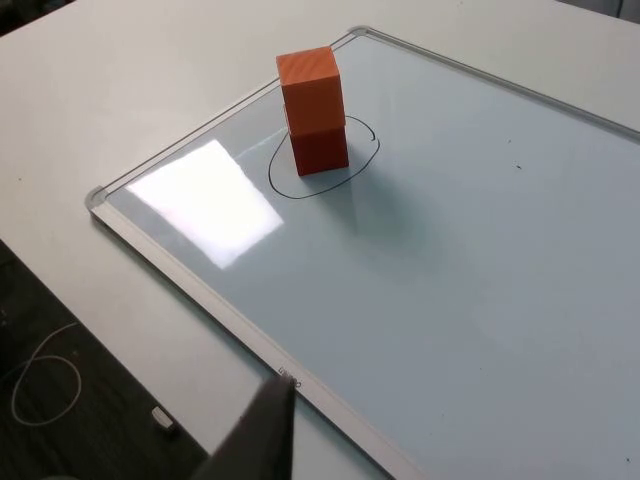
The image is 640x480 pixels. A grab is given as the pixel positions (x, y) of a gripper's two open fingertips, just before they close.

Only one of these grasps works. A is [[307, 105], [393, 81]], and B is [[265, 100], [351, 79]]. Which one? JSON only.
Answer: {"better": "B", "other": "finger_hits_object"}

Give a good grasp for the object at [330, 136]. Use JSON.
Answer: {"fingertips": [[270, 102], [350, 89]]}

